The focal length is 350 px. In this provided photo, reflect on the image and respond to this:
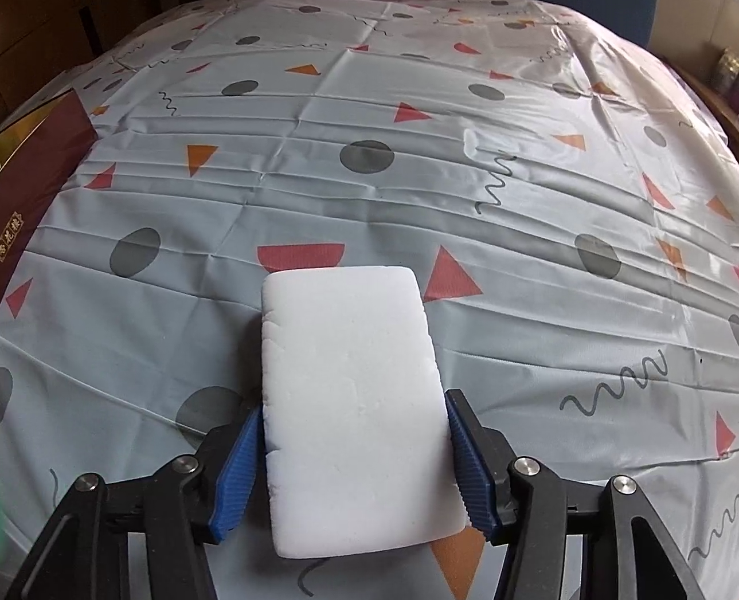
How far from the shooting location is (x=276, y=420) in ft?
0.312

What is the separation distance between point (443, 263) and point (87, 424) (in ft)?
0.556

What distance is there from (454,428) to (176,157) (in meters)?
0.216

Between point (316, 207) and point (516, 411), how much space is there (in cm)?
12.7

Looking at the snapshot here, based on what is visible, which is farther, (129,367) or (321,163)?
(321,163)

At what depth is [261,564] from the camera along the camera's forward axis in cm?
8.8

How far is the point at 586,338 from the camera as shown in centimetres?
13.5

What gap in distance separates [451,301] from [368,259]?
39mm

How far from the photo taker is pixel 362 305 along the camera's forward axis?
0.118m

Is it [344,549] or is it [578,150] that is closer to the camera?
[344,549]

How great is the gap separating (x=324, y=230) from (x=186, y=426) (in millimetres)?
103

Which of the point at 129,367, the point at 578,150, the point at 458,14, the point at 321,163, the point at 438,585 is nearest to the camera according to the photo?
the point at 438,585

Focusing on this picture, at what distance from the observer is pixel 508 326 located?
137 millimetres

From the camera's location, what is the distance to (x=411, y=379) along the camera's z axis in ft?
0.346

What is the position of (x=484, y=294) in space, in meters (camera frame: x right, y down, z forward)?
(0.049, -0.002, 0.144)

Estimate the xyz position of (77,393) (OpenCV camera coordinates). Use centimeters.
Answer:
(-12.6, 4.1, 11.0)

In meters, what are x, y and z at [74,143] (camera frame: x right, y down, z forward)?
(-0.230, -0.125, 0.183)

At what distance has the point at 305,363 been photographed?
4.15 inches

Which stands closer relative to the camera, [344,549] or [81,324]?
[344,549]

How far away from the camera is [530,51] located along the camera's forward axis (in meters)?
0.295

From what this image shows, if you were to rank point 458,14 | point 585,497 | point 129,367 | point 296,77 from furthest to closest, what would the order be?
point 458,14, point 296,77, point 129,367, point 585,497

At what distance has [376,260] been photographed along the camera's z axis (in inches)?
5.95

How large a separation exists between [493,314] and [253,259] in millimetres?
106
